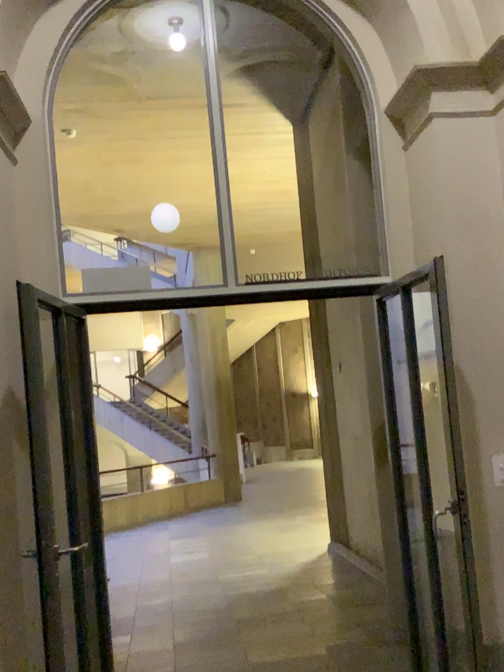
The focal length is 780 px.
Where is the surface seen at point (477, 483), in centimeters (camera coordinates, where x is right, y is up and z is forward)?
(103, -67, 350)

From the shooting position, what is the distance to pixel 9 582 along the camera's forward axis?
3369 millimetres

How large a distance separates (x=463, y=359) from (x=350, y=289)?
0.67 m

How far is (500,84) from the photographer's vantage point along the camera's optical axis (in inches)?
147

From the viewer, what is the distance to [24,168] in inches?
153

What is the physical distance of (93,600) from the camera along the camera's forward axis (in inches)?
142

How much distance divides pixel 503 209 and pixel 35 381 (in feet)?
7.64

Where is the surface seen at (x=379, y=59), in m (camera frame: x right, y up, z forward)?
(0.69, 1.49, 4.26)

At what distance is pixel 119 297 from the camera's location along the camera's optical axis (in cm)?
406

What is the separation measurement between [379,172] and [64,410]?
236cm

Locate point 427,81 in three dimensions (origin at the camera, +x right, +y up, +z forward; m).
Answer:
(0.88, 1.28, 3.97)

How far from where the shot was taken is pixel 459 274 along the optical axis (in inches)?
149

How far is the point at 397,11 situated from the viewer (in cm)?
397

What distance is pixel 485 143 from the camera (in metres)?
3.78

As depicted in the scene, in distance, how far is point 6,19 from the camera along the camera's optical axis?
12.2ft

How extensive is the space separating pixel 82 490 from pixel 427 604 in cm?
181

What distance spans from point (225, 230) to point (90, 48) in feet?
5.53
